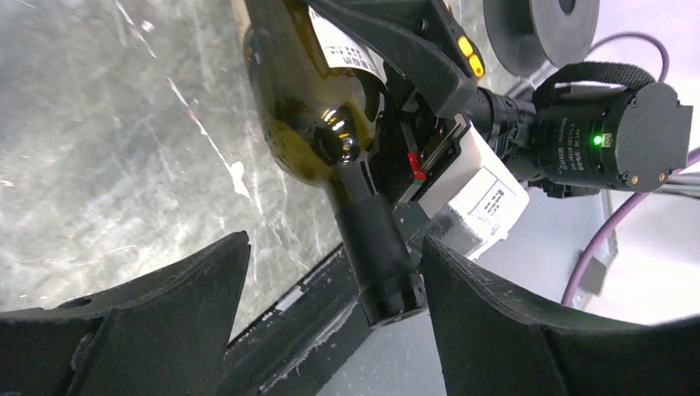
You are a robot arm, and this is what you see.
### Say how far the spot at (644,30) is from the spot at (459,330). Give it in centimeters. Just the number.
71.3

### Say how far the spot at (653,371) is from the spot at (286,231). Give it in centimeters. Just the number.
32.4

### Say how far the spot at (287,136) is from the spot at (121,268). Give it in centimeters. Just the number.
19.3

